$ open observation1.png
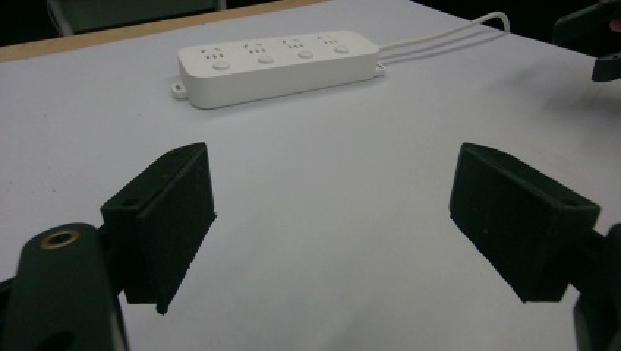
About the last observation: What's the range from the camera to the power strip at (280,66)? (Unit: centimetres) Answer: The power strip at (280,66) is at a depth of 29.2 cm.
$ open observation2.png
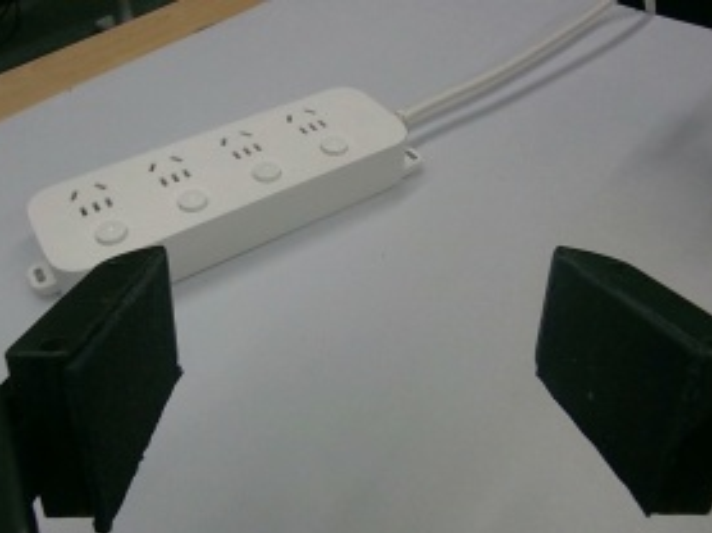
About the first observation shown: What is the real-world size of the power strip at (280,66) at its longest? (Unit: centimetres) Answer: Judging from the image, the power strip at (280,66) is about 20.0 cm long.
